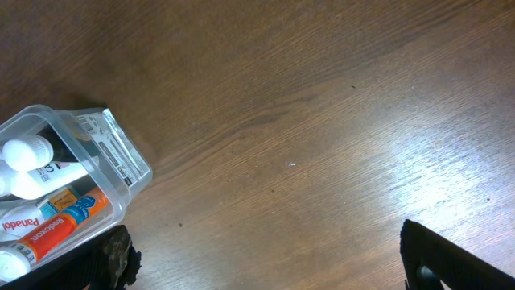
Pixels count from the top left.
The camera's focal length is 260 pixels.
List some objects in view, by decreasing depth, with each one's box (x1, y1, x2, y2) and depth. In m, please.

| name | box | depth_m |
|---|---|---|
| clear plastic container | [0, 105, 152, 270] | 0.265 |
| white bottle | [0, 161, 88, 200] | 0.251 |
| orange tube | [10, 188, 109, 265] | 0.247 |
| dark bottle white cap | [2, 135, 54, 172] | 0.223 |

